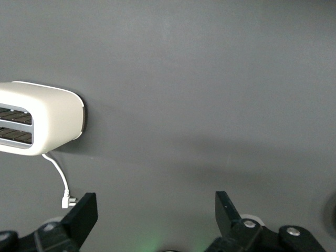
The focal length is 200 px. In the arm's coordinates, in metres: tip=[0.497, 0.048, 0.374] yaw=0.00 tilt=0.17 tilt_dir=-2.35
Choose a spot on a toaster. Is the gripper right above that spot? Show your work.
Toaster: at (40, 118)
Where the gripper would land: (182, 122)
Gap right in the picture ~ -0.274 m
Gap up in the picture ~ 0.034 m
Picture right, in the arm's axes = (cos(yaw), sin(yaw)) = (cos(0.00), sin(0.00)) = (1.000, 0.000)
Picture up, in the arm's axes = (-sin(yaw), cos(yaw)) = (0.000, 1.000)
Move = gap right * picture right + gap up * picture up = -0.274 * (1.000, 0.000) + 0.034 * (0.000, 1.000) = (-0.274, 0.034) m
Target = tip + move = (0.497, 0.048) + (-0.274, 0.034) = (0.223, 0.082) m
Length of the move = sqrt((-0.274)**2 + 0.034**2) = 0.276 m
Lined up (within 0.02 m)? 0.276 >= 0.02, so no
